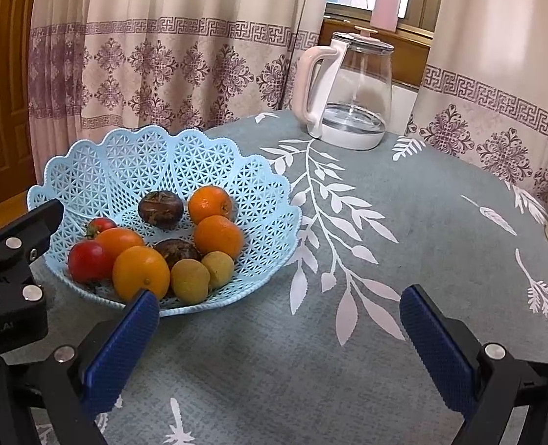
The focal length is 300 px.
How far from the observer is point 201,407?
0.15 meters

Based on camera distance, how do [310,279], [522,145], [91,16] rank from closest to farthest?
[310,279] → [522,145] → [91,16]

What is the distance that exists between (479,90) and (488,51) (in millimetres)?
94

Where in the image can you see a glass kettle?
(348, 91)

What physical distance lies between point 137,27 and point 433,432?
45.49 inches

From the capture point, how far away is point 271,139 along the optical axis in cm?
45.1

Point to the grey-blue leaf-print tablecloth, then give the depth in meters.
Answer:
(282,350), 0.189 meters

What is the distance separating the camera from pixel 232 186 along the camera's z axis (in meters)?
0.29

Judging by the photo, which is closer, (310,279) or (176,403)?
(176,403)

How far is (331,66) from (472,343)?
0.45 metres

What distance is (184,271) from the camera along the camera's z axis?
18.0cm

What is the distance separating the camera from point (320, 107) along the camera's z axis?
1.528ft

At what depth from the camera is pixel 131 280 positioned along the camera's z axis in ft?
0.51

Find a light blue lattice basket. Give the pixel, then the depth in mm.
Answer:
(116, 159), 265 mm

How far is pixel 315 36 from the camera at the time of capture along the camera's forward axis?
2.010ft

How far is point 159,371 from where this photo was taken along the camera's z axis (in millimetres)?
161

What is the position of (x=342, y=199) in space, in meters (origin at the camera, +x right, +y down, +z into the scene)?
(0.081, -0.028, 0.353)

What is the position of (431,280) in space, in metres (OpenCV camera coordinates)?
(0.152, 0.058, 0.261)

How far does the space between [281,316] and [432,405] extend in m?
0.13

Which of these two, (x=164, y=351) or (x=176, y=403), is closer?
(x=176, y=403)
